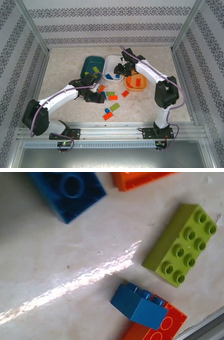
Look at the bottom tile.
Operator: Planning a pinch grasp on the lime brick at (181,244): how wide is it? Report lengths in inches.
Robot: The real width of the lime brick at (181,244) is roughly 1.4 in.
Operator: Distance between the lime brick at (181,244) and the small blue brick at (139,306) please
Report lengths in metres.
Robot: The actual distance between the lime brick at (181,244) and the small blue brick at (139,306) is close to 0.061 m.
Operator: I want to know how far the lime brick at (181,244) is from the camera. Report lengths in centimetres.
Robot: The depth of the lime brick at (181,244) is 18.4 cm.
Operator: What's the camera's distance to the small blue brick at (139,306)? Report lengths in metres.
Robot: In camera coordinates, the small blue brick at (139,306) has a depth of 0.168 m.
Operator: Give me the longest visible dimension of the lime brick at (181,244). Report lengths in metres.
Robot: From one end to the other, the lime brick at (181,244) is roughly 0.062 m.
